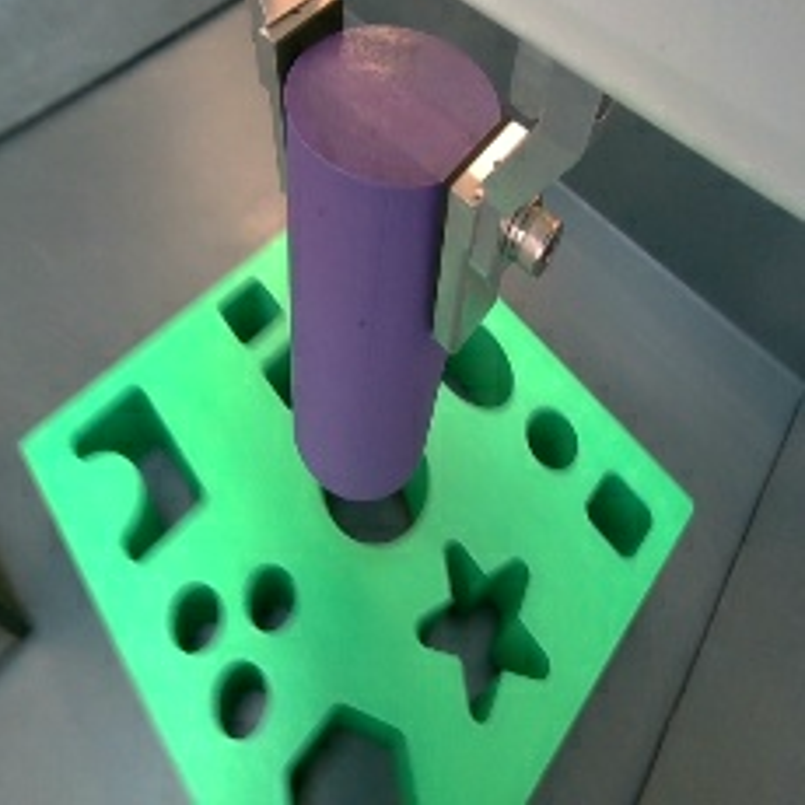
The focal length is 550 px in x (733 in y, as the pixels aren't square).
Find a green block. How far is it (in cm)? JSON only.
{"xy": [222, 575], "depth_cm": 23.4}
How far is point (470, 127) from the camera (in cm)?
11.9
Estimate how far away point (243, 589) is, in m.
0.232
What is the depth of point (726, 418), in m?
0.345
